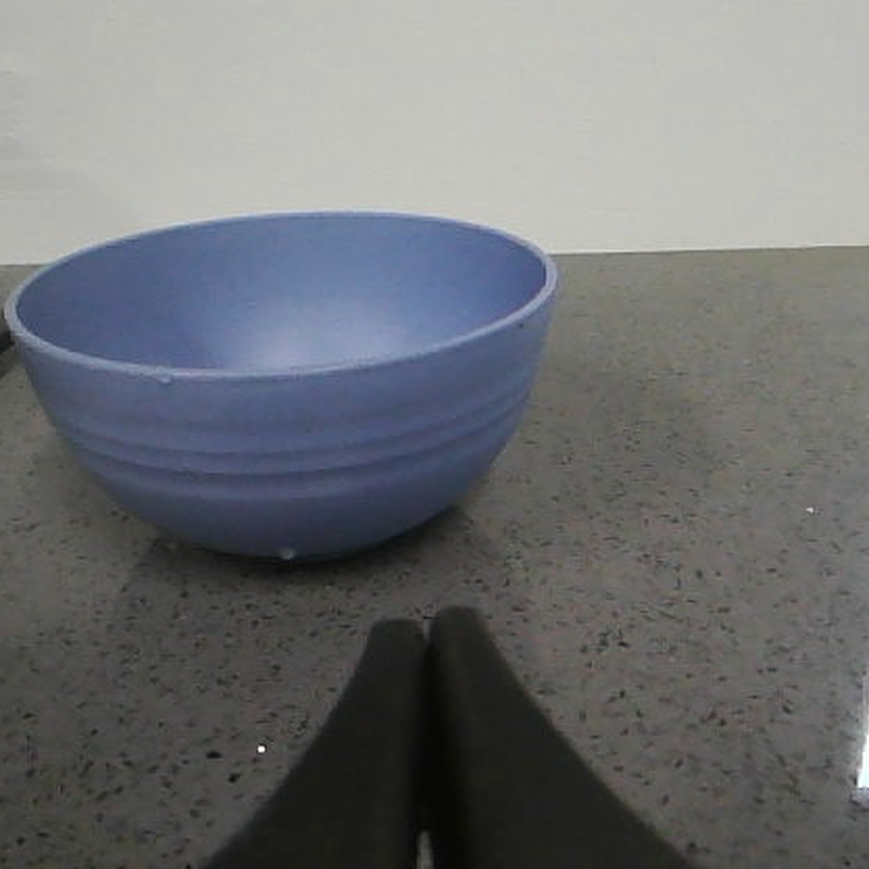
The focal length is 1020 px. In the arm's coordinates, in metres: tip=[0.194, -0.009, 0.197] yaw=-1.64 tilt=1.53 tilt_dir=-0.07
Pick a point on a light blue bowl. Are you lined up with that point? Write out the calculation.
Light blue bowl: at (286, 384)
Spot straight below the gripper: below the image
Error right in the image ≈ -0.031 m
Error up in the image ≈ 0.108 m
Image right, in the arm's axes = (cos(yaw), sin(yaw)) = (cos(-1.64), sin(-1.64)) = (-0.069, -0.998)
Image up, in the arm's axes = (-sin(yaw), cos(yaw)) = (0.998, -0.069)
Move = error right × image right + error up × image up = -0.031 × (-0.069, -0.998) + 0.108 × (0.998, -0.069) = (0.110, 0.023) m
Target = tip + move = (0.194, -0.009) + (0.110, 0.023) = (0.304, 0.014) m
Distance to move = √(0.110² + 0.023²) = 0.112 m
Lined up (within 0.02 m)? 0.112 ≥ 0.02, so no
